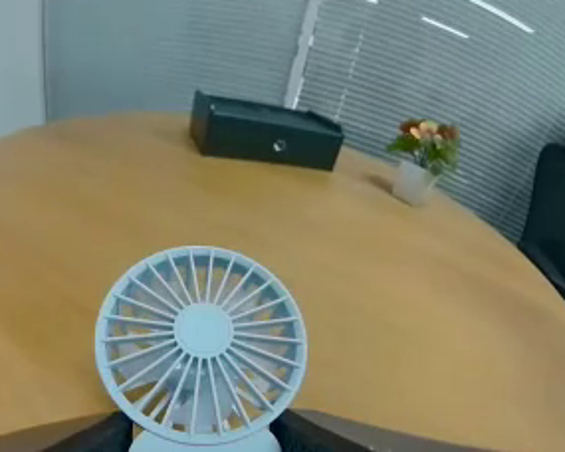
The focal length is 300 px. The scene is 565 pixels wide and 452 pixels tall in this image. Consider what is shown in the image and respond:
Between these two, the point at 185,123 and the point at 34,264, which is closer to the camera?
the point at 34,264

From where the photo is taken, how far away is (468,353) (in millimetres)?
239

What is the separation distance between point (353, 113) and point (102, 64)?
0.996m

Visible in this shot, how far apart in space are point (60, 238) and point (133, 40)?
112.6 cm

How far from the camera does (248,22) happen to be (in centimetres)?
93.3

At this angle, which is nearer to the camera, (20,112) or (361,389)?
(361,389)

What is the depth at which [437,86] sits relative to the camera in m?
0.972

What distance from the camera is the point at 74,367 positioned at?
0.120 m

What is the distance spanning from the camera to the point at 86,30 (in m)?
0.948

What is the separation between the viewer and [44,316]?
5.37 inches

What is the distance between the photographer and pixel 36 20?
907mm

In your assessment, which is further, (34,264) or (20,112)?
(20,112)

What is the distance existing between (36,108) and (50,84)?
139 mm

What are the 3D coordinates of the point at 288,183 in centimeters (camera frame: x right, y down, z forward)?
(1.0, -6.2, 44.4)

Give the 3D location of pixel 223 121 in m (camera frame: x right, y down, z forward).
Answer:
(-0.083, -0.156, 0.430)

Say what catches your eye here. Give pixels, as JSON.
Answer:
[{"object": "little pale-blue handheld fan", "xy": [203, 345]}]

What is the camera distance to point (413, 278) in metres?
0.317

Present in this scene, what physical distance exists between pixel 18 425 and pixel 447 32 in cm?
126.8
